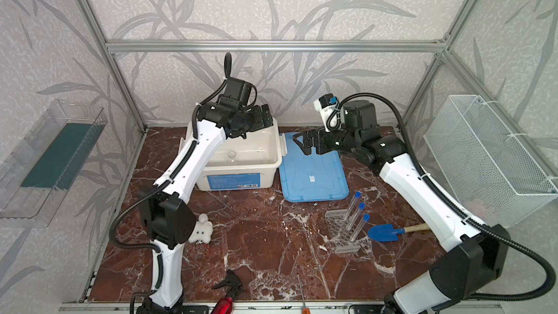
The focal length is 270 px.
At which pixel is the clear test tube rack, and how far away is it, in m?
(338, 235), 0.912 m
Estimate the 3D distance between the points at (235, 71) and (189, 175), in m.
0.642
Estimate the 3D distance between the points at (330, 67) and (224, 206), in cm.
66.4
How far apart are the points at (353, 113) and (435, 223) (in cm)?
26.3
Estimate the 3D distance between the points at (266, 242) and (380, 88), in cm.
78.0
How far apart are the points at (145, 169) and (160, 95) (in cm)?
31.7
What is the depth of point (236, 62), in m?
1.044
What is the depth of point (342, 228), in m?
0.917
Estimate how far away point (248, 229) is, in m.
0.928
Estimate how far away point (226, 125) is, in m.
0.608
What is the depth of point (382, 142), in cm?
56.6
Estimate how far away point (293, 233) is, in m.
0.917
